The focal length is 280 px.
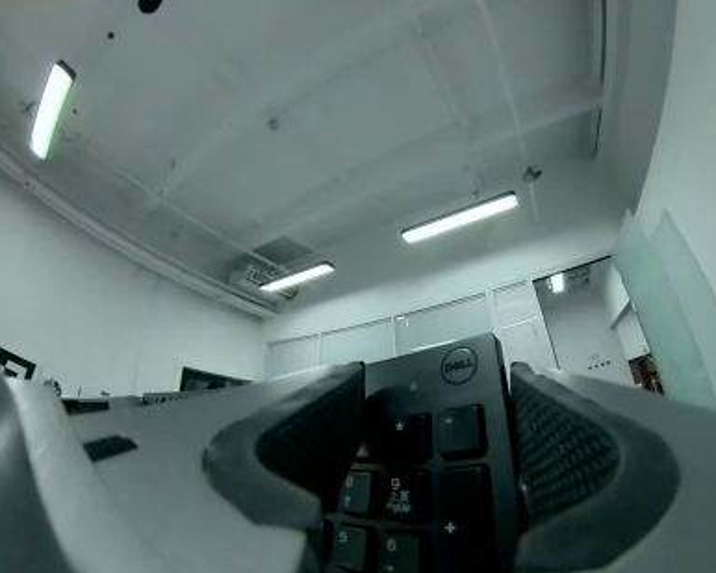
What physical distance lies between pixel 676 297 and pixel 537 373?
2450mm

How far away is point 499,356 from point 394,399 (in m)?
0.047

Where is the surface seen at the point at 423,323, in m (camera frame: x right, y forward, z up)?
(0.749, 3.236, -0.447)

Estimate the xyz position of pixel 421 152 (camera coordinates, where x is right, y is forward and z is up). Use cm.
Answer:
(61.9, 260.7, 137.2)

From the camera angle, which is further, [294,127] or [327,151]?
[327,151]

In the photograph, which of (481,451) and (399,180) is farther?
(399,180)

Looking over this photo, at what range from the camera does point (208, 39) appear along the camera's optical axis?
5.335 ft

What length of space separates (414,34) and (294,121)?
4.422 feet

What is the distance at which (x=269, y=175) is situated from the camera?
3.055 metres

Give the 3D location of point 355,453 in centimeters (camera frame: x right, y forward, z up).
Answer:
(-0.4, 11.4, -7.0)

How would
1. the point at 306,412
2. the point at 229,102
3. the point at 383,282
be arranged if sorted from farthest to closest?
the point at 383,282 > the point at 229,102 > the point at 306,412

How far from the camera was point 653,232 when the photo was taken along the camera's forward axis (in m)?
1.459

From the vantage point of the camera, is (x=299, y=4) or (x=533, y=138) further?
(x=533, y=138)

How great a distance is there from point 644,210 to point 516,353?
71.40 inches

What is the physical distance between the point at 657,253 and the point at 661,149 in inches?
32.78

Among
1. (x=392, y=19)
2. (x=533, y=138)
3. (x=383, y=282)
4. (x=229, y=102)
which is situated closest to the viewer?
(x=392, y=19)

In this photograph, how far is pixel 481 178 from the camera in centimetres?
290.9

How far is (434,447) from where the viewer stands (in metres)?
0.100

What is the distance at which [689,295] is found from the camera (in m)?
1.131

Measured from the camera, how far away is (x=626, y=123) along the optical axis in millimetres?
1498

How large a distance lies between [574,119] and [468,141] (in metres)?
1.335

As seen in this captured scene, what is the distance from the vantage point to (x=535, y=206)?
242.2 cm

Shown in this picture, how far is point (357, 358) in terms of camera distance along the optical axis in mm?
3656
